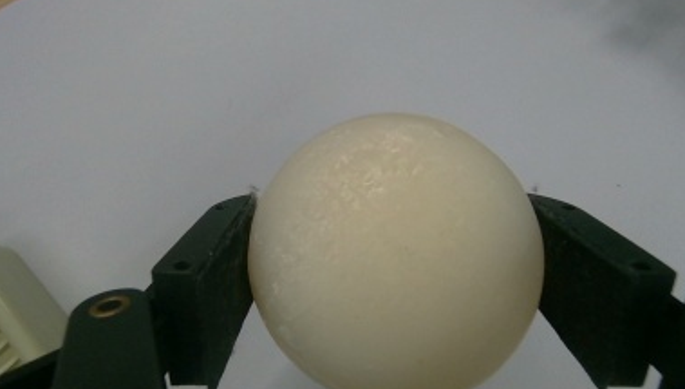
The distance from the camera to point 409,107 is 23.0 cm.
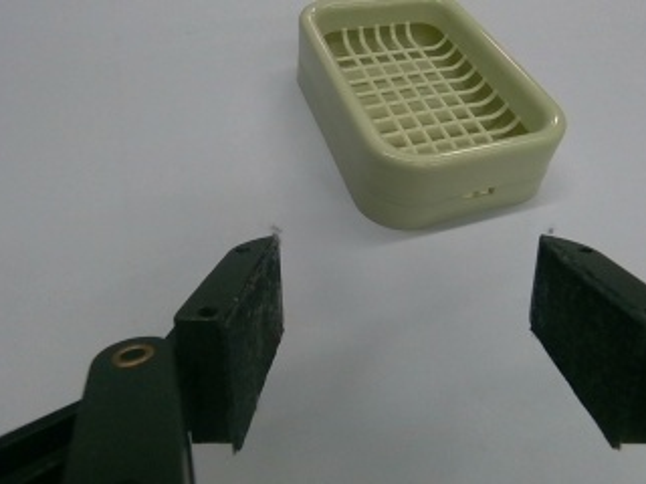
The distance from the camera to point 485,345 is 14.0 cm.
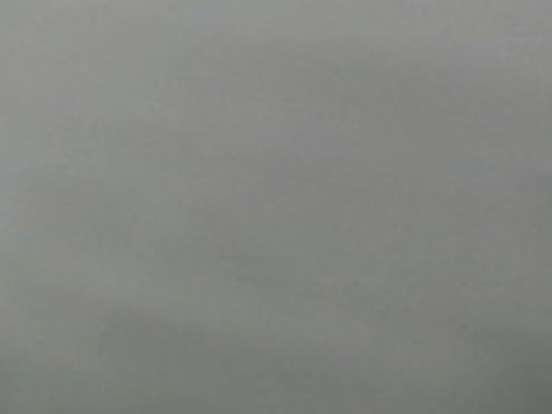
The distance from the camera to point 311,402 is 11.1 cm.
